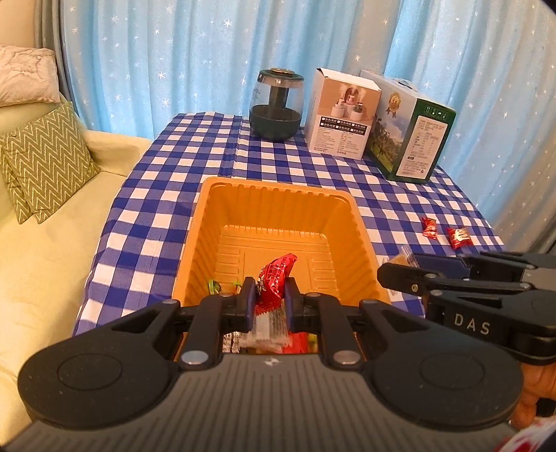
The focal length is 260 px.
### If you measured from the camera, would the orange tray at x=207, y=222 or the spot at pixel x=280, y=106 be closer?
The orange tray at x=207, y=222.

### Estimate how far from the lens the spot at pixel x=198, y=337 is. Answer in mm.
69 mm.

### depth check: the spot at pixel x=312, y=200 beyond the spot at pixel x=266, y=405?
Yes.

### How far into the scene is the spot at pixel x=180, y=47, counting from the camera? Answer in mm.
730 mm.

